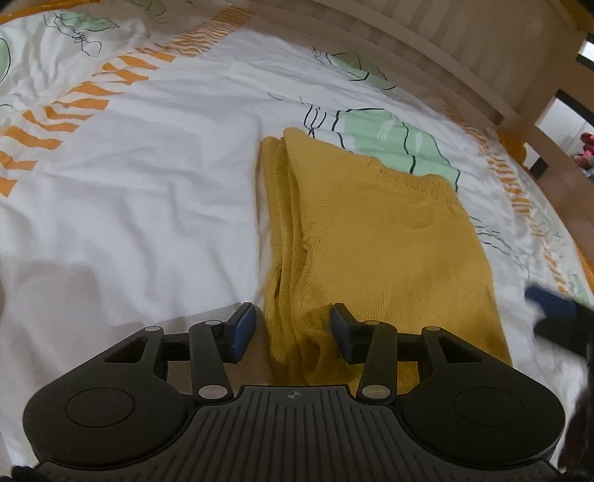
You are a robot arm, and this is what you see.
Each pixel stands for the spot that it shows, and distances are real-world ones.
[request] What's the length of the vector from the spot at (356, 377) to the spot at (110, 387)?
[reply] 4.1 inches
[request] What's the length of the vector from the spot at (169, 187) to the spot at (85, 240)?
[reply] 2.6 inches
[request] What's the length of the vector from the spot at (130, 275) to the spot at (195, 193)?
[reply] 2.8 inches
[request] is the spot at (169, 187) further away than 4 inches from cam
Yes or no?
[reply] yes
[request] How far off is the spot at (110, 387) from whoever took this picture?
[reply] 2.1 inches
